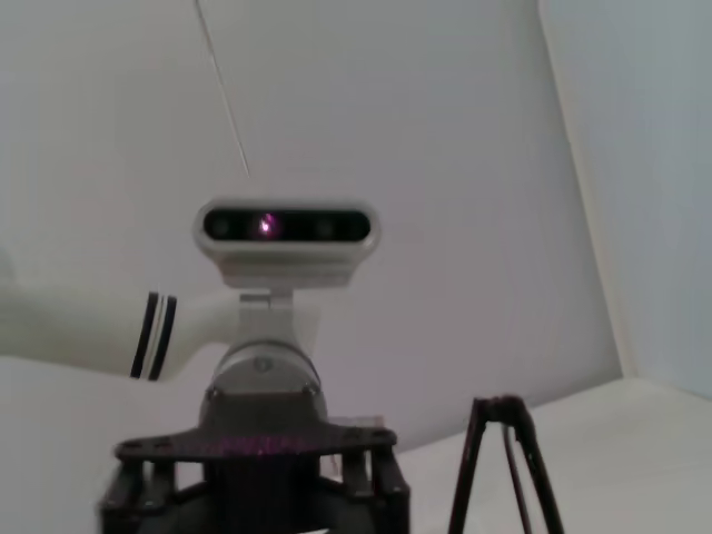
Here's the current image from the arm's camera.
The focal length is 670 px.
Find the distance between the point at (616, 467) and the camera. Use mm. about 597 millimeters
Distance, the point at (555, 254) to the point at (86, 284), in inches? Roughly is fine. about 20 inches
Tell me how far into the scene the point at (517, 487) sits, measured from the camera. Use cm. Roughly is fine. about 60 centimeters
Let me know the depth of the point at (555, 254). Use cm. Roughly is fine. about 78 centimeters
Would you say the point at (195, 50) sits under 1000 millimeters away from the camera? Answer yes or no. yes
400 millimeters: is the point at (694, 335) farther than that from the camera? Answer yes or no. yes
